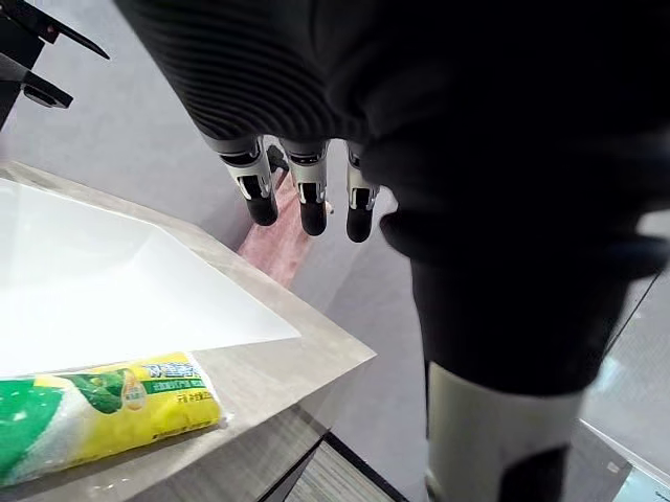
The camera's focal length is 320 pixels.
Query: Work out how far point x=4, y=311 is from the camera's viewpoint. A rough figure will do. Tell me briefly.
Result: 33 cm from the camera.
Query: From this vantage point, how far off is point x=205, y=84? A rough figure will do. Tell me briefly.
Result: Point x=205, y=84 sits about 7 cm away.
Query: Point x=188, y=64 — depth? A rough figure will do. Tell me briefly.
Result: The depth is 6 cm.
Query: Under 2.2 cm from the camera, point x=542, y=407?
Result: no
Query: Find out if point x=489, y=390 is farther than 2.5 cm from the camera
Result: yes
